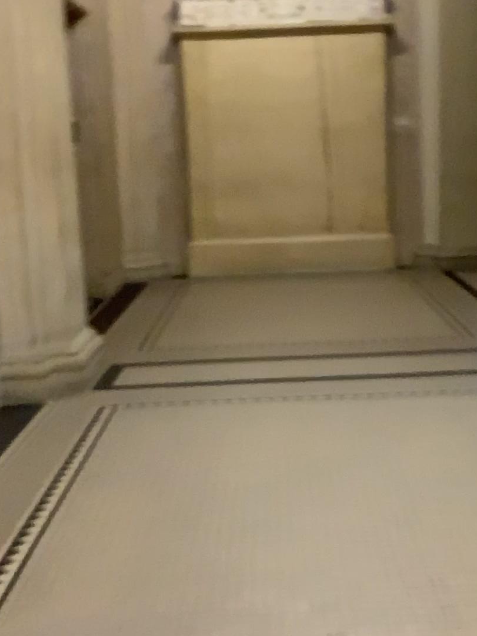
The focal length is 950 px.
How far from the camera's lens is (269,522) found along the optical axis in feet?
11.9

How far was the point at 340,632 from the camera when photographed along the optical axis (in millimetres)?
2800

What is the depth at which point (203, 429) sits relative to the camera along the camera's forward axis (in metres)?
4.79

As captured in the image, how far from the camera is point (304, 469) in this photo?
417cm

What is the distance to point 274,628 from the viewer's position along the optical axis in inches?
112

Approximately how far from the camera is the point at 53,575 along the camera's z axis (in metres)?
3.30

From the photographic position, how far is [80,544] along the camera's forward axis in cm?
353

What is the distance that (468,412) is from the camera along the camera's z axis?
16.0 feet
